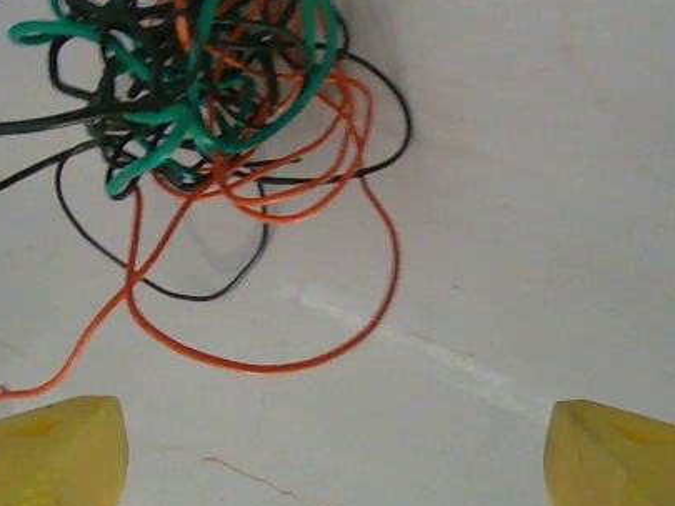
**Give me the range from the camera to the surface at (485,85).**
Seen from the camera, the surface at (485,85) lies at a depth of 173 mm.

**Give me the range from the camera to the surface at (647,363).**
Seen from the camera, the surface at (647,363) lies at a depth of 165 mm.

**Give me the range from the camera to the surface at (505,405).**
Seen from the camera, the surface at (505,405) lies at a depth of 185 mm.

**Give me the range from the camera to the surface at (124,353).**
Seen from the camera, the surface at (124,353) lies at a depth of 261 mm.

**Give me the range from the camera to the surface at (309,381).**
Seen from the camera, the surface at (309,381) lies at a depth of 218 mm.

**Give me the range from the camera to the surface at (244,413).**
Seen from the camera, the surface at (244,413) lies at a depth of 234 mm.

